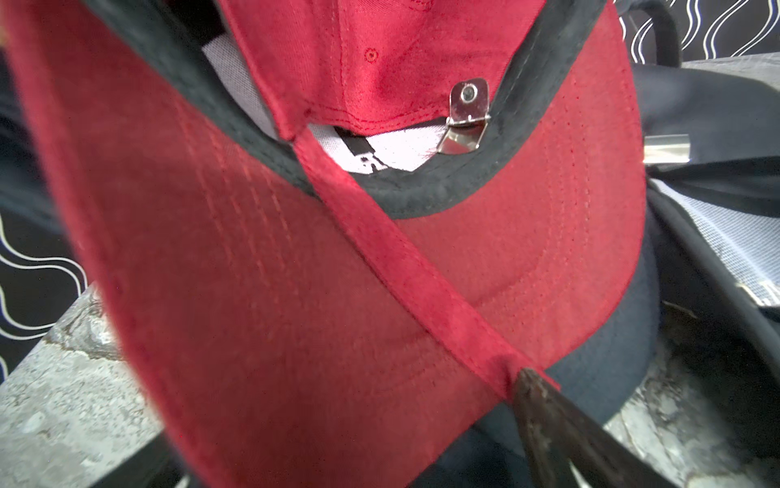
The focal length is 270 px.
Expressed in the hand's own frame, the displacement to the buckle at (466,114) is 1.3in right, 3.1in up and 2.0in forward.
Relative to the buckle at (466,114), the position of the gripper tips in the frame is lower.
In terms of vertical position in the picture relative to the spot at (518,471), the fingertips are further up.
